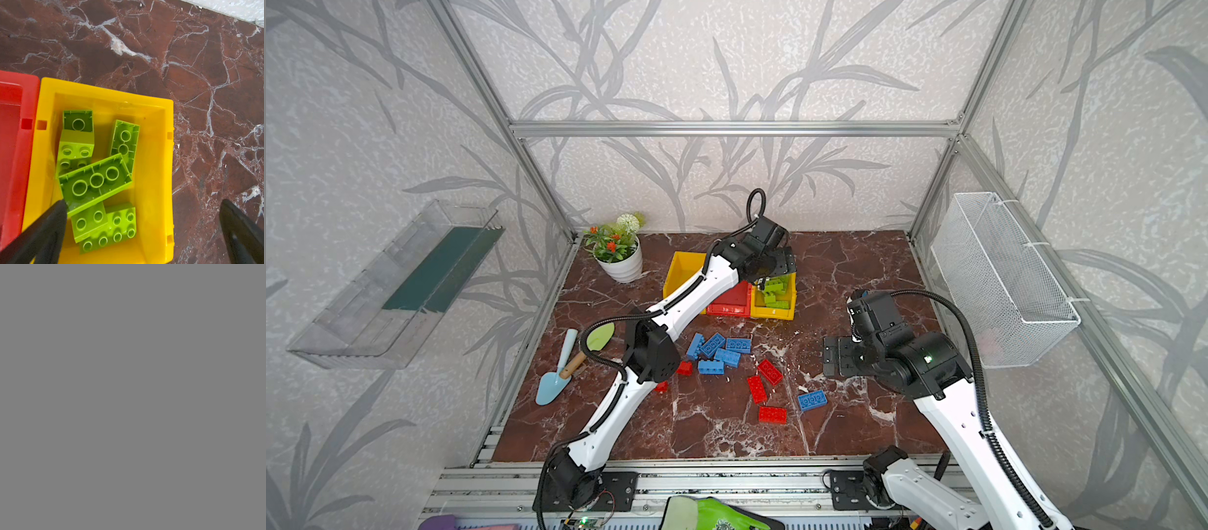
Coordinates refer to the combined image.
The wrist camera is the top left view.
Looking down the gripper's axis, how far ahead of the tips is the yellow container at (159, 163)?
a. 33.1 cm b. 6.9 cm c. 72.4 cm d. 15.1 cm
b
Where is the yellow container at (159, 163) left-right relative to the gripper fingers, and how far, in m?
Right 0.018 m.
